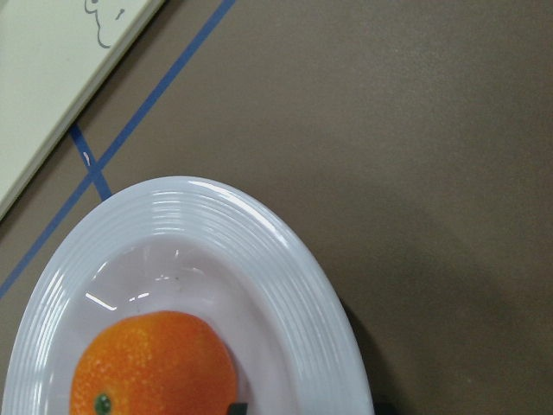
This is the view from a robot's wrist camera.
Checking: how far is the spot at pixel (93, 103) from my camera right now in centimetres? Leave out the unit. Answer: 32
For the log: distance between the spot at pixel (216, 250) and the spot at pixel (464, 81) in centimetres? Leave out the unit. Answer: 13
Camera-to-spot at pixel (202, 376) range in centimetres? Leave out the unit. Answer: 16
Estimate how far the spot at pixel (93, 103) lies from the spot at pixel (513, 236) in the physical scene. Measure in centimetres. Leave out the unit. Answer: 30
